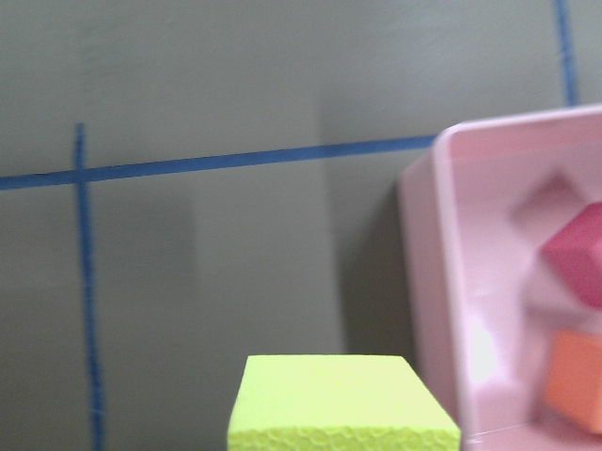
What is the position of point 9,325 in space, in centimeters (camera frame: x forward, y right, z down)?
(32.7, -21.9, 7.3)

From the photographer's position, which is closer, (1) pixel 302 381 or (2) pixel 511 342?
(1) pixel 302 381

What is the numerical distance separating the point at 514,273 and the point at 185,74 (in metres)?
0.311

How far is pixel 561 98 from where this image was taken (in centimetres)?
37.0

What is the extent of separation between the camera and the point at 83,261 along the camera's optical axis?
1.090ft

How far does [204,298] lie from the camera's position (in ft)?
1.117

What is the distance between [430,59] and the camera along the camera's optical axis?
36.0cm

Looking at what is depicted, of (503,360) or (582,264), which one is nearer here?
(582,264)

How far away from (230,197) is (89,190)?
4.20 inches

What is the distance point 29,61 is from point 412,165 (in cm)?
29.9

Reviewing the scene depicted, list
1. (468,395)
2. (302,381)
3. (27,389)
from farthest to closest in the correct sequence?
1. (27,389)
2. (468,395)
3. (302,381)

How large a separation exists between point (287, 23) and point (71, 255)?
0.808 ft

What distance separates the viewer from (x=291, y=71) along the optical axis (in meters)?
0.349

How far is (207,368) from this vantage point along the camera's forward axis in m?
0.340

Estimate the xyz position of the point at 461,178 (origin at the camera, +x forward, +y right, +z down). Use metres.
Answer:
(0.359, 0.131, -0.041)

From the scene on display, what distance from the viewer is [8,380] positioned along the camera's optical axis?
1.070ft

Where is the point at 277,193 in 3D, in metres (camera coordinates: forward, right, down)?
(0.347, -0.019, -0.028)

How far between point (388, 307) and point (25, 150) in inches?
12.00

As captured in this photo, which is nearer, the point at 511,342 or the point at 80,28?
the point at 80,28

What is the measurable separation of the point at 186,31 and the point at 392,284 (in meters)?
0.258

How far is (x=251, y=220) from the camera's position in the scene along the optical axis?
345mm

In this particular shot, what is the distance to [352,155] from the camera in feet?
1.156

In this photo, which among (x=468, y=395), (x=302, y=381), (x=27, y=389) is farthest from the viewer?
(x=27, y=389)
